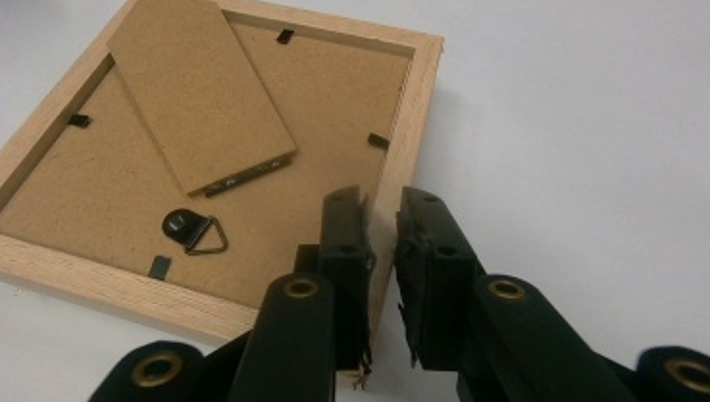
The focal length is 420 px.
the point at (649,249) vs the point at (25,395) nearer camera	The point at (25,395).
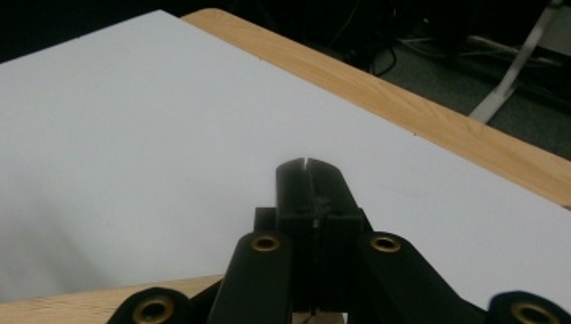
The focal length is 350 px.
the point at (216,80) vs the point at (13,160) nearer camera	The point at (13,160).
